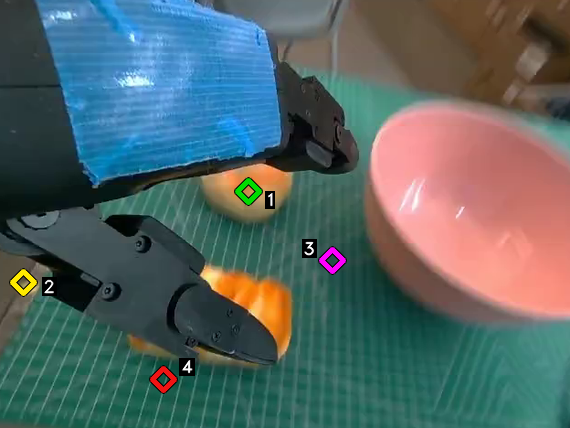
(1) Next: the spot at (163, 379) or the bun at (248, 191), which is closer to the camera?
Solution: spot at (163, 379)
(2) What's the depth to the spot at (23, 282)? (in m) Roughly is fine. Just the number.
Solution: 0.25
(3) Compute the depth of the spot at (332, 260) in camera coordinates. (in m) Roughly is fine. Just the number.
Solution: 0.30
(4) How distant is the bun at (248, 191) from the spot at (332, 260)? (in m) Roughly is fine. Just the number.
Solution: 0.09
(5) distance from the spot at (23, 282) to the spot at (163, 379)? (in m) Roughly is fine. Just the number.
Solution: 0.12
